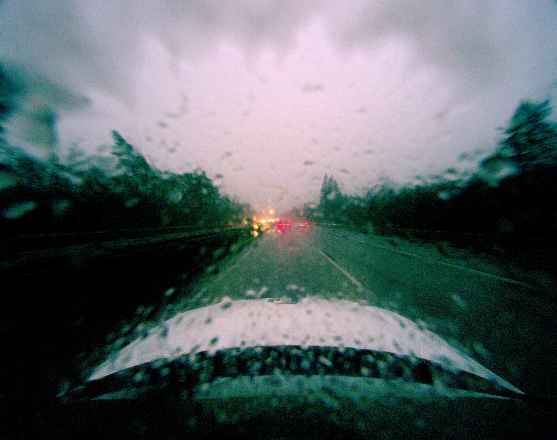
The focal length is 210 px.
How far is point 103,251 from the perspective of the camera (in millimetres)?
4796

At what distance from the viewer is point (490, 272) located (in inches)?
227

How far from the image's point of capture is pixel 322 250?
10336 mm

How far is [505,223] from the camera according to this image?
20.0 m

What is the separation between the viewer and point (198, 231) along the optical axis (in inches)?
398

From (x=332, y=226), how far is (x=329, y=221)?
119cm

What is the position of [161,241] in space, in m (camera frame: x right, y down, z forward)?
(-4.44, 0.83, 7.63)

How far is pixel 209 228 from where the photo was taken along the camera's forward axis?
11.4m

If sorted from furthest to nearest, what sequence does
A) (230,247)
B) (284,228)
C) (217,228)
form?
(284,228) → (217,228) → (230,247)

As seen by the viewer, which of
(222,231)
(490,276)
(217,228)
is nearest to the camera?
(490,276)

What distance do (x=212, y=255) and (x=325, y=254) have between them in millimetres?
4673

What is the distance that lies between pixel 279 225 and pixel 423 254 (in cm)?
1924

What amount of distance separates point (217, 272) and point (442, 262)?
7681 mm

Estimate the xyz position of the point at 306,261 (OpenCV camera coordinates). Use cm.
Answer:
(90, 154, 765)

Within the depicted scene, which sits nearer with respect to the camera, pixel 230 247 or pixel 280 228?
pixel 230 247

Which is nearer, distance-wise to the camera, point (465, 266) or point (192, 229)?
point (465, 266)

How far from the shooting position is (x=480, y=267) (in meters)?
6.27

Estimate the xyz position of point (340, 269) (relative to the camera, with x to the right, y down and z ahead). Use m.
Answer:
(1.81, 1.56, 6.50)

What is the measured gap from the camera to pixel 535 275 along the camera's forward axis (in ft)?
18.0

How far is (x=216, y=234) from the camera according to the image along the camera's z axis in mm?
12712

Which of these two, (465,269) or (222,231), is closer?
(465,269)

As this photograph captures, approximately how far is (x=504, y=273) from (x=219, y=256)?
9.21 m

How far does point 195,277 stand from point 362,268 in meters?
4.99
